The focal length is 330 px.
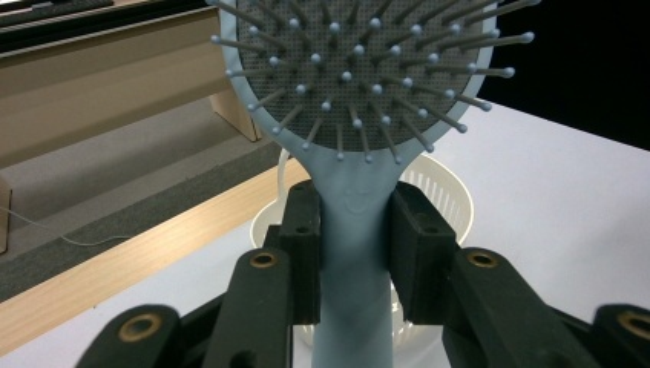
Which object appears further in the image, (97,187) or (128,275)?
(97,187)

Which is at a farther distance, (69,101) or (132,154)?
(132,154)

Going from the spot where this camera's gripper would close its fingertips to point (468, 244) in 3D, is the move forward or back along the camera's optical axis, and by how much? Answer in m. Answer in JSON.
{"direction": "forward", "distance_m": 0.219}

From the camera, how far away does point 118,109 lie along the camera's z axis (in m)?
1.368

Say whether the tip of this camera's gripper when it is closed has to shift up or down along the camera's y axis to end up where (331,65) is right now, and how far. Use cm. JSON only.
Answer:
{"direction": "up", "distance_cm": 3.6}

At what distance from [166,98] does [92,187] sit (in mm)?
618

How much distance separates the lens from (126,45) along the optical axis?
126.8cm

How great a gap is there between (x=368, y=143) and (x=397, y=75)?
1.7 cm

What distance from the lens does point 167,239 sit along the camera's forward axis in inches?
16.05

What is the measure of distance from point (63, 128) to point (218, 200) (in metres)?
1.227

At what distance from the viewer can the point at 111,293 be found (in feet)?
1.158

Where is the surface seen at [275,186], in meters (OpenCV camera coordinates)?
(-0.070, 0.003, 0.469)

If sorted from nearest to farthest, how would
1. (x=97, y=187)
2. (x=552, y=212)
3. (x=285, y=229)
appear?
(x=285, y=229), (x=552, y=212), (x=97, y=187)

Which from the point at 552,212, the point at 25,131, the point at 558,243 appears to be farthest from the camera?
the point at 25,131

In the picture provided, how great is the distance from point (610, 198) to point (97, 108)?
158.5 centimetres

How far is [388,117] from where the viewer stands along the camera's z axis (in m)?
0.081

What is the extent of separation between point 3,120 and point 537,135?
5.280ft

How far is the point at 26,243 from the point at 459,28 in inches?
71.83

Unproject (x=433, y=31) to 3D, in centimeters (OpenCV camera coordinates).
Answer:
(2.5, -3.5, 7.6)

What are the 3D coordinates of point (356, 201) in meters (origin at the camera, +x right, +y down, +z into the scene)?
(0.008, 0.005, 0.088)

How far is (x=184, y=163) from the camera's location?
172.5 cm

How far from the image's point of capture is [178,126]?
6.707 ft

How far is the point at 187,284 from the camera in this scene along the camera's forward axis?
1.075 feet

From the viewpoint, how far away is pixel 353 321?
0.094m

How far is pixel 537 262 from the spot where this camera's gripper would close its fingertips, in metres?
0.279

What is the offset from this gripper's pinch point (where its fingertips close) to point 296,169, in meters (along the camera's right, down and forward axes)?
(-0.052, -0.030, 0.379)

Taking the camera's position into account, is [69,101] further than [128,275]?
Yes
